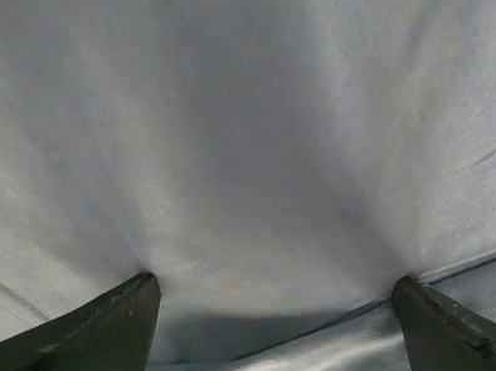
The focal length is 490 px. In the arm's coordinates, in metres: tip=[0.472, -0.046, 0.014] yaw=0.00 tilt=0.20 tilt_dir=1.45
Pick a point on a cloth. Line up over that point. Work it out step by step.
Cloth: pixel (287, 113)
Going straight down, the gripper lands at: (276, 285)
Gap right in the image ~ 0.002 m
Gap up in the image ~ 0.059 m
Image right, in the arm's axes = (cos(yaw), sin(yaw)) = (cos(0.00), sin(0.00)) = (1.000, 0.000)
Image up, in the arm's axes = (-sin(yaw), cos(yaw)) = (0.000, 1.000)
Move = gap right * image right + gap up * image up = 0.002 * (1.000, 0.000) + 0.059 * (0.000, 1.000) = (0.002, 0.059) m
Target = tip + move = (0.472, -0.046) + (0.002, 0.059) = (0.474, 0.013) m
Distance to move = sqrt(0.002**2 + 0.059**2) = 0.059 m
Lined up already (within 0.02 m)? 0.059 >= 0.02, so no
